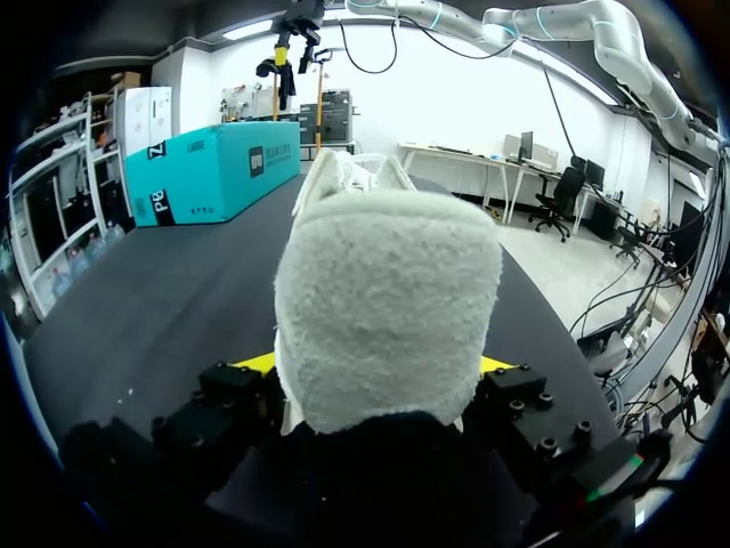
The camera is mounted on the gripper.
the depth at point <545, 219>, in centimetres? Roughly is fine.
263 centimetres.
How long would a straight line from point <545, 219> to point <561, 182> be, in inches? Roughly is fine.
26 inches.
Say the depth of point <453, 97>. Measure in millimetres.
2445 millimetres.
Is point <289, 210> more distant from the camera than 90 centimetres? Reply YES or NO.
NO.
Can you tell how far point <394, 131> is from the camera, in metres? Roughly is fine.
2.72 metres.
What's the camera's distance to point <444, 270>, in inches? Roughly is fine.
2 inches.
